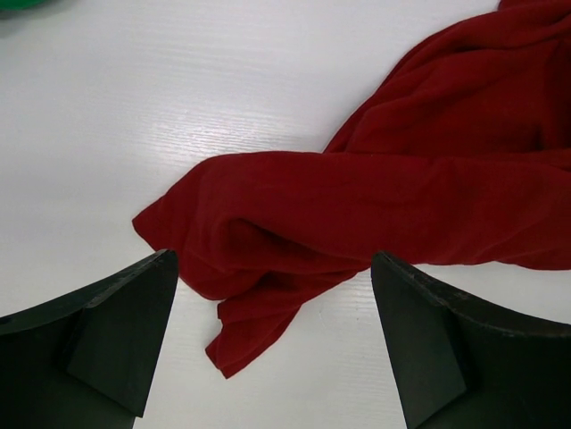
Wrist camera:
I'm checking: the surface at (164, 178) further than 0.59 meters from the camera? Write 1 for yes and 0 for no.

0

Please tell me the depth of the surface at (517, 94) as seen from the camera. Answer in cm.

27.2 centimeters

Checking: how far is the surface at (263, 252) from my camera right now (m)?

0.230 meters

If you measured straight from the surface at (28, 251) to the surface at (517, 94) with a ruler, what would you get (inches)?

16.2 inches

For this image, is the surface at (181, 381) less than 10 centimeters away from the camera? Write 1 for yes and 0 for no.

0

